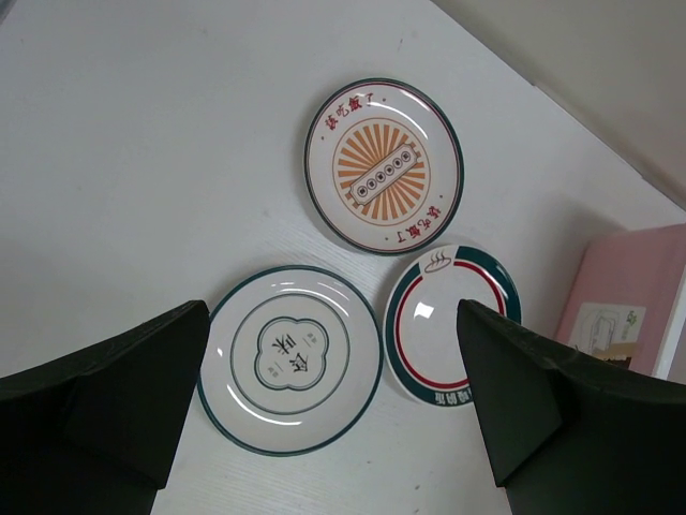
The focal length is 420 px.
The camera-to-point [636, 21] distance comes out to 39 centimetres.
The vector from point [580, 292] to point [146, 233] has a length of 49 centimetres.
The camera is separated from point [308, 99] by 41 centimetres.
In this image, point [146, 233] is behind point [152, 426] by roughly 25 centimetres.
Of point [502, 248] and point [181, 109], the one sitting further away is point [502, 248].
